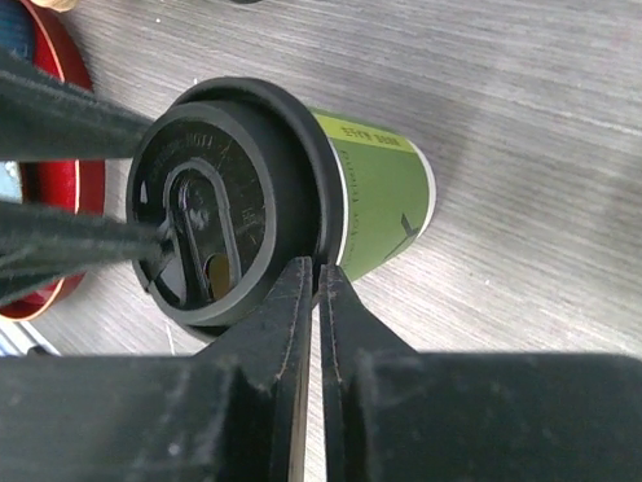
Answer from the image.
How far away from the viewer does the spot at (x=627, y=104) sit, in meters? The depth is 0.189m.
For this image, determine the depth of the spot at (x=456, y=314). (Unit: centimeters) 24.3cm, roughly.
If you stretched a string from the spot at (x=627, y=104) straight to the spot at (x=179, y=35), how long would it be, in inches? It's about 10.4in.
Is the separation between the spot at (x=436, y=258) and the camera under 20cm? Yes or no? No
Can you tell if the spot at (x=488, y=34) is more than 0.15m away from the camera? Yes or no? Yes
